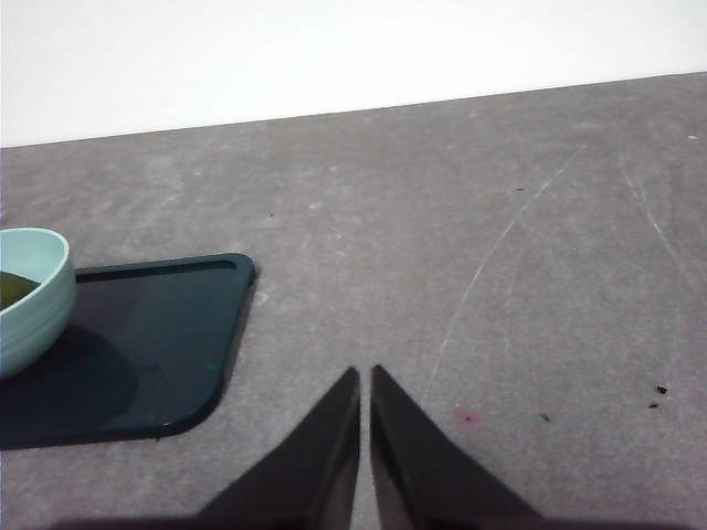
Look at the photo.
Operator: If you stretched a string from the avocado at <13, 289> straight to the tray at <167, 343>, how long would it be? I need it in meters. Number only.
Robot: 0.094
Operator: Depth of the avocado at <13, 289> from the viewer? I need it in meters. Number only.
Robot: 0.297
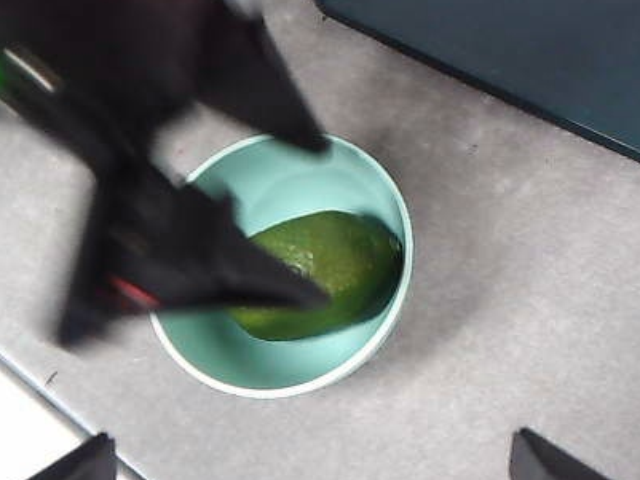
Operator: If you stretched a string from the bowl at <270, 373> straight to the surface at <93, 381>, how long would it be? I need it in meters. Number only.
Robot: 0.111
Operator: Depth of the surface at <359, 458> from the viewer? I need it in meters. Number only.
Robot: 0.320
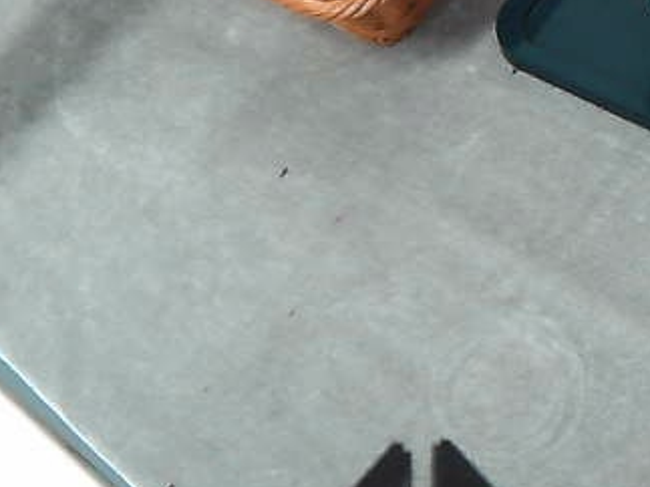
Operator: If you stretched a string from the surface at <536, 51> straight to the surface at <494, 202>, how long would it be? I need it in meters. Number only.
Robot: 0.080
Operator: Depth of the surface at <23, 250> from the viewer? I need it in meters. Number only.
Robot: 0.488
